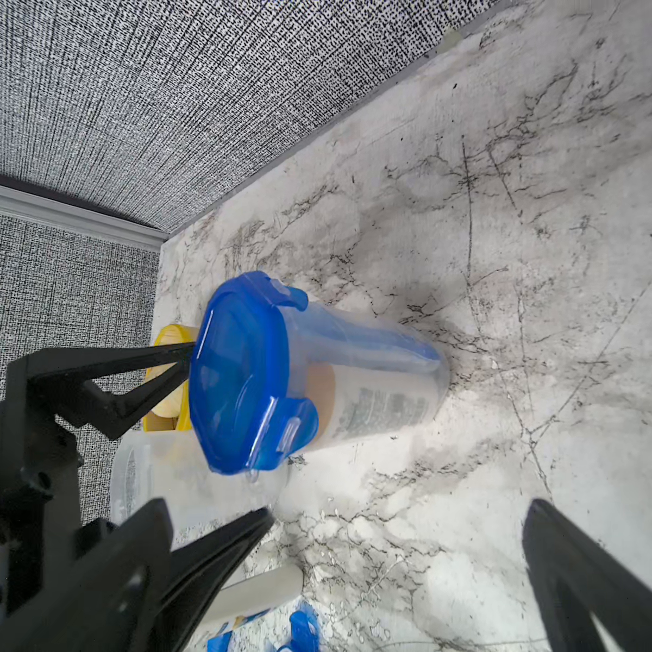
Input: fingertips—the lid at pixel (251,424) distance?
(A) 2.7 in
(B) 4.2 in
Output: (A)
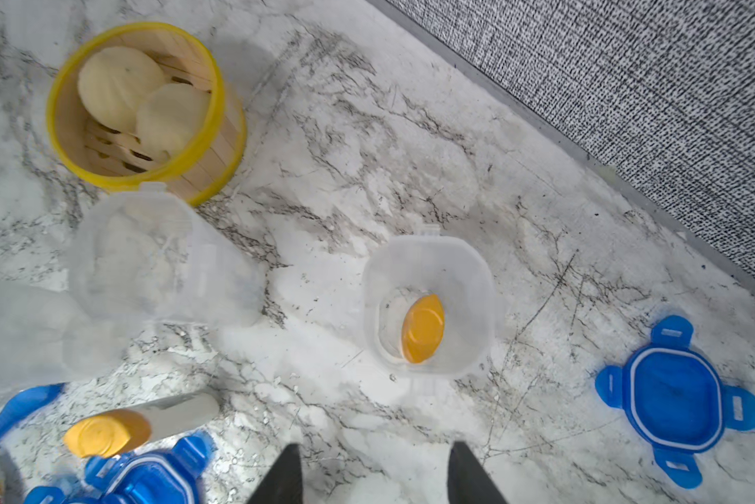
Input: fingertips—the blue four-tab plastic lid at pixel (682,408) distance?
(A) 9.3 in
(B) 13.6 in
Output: (B)
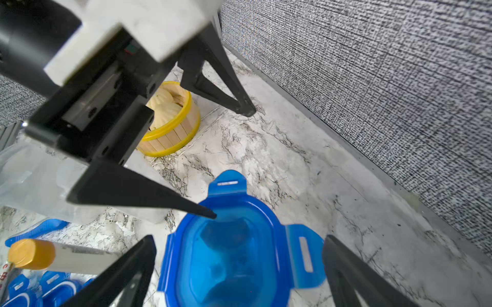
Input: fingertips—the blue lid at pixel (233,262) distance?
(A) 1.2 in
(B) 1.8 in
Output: (A)
